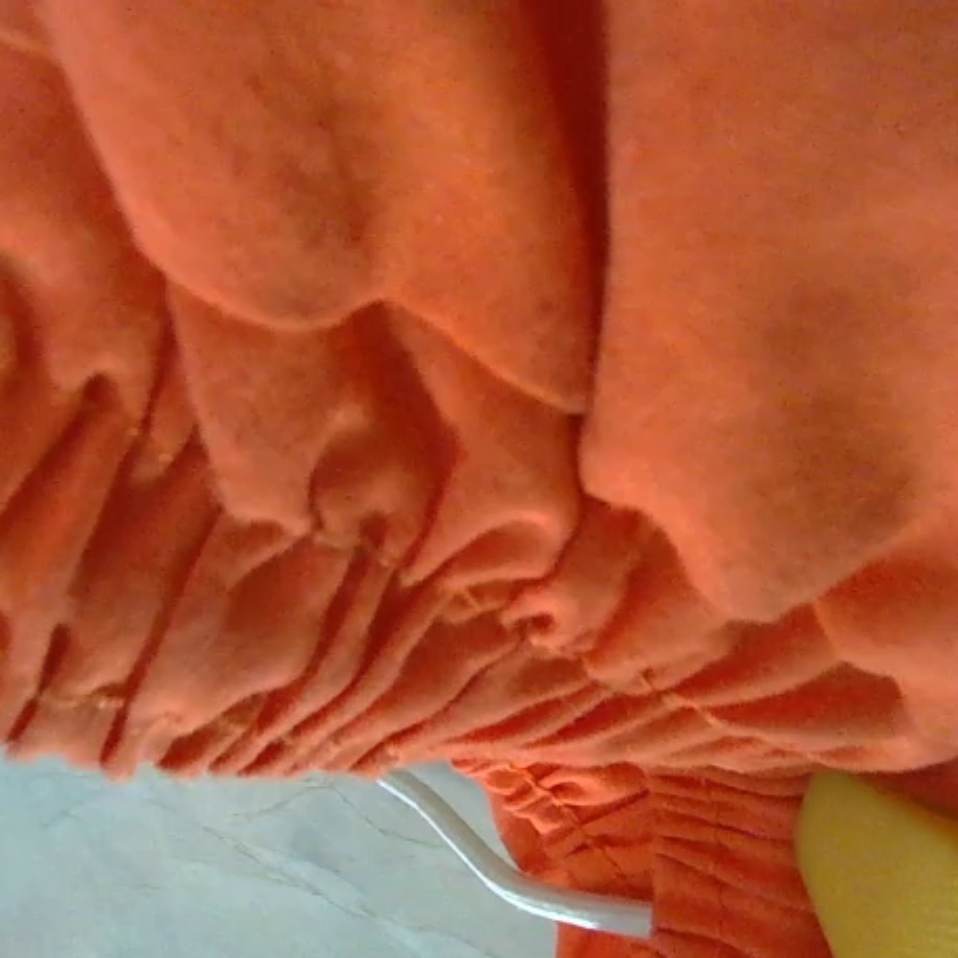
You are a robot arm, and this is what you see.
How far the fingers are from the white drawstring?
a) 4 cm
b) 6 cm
a
